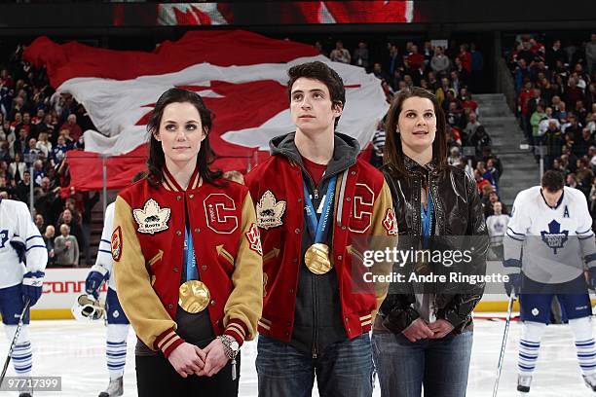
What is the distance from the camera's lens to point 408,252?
6485 millimetres

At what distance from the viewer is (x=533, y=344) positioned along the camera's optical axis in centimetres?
1350

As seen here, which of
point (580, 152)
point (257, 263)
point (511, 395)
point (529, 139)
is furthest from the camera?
point (529, 139)

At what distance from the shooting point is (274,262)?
6.09m

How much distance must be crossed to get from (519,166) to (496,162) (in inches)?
51.7

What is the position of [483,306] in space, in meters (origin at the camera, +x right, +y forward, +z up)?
(2.43, 23.52, -1.42)

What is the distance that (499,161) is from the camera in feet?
96.2

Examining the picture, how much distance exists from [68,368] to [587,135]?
17.6m

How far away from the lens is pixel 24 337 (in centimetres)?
1305

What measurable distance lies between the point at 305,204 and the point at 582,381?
8330mm

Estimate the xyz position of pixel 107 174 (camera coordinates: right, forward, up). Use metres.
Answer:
(-2.83, 26.64, 0.35)

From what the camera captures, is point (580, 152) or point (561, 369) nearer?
point (561, 369)

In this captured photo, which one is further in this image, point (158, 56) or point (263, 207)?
point (158, 56)

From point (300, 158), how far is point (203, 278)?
61 centimetres

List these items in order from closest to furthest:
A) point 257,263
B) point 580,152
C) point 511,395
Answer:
1. point 257,263
2. point 511,395
3. point 580,152

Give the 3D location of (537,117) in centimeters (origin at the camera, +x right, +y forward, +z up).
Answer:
(450, 3376, 153)

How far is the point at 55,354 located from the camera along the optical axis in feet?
57.1

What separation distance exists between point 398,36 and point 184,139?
125 feet

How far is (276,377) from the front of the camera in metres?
5.89

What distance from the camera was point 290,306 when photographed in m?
5.89

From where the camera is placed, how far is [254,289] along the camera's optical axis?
18.9 ft

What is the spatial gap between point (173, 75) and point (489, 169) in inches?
400

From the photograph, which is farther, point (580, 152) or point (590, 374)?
point (580, 152)
